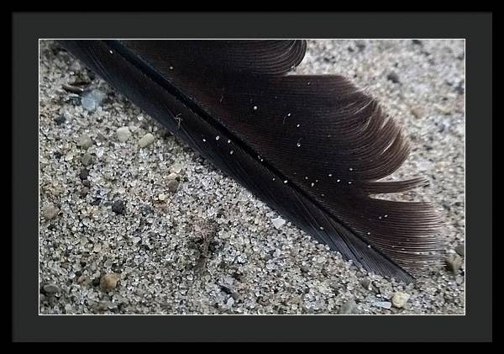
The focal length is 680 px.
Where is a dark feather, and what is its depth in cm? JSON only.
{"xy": [283, 138], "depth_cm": 15.2}
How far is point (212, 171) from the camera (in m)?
0.16
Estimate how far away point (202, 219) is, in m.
0.16
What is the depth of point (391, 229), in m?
0.15
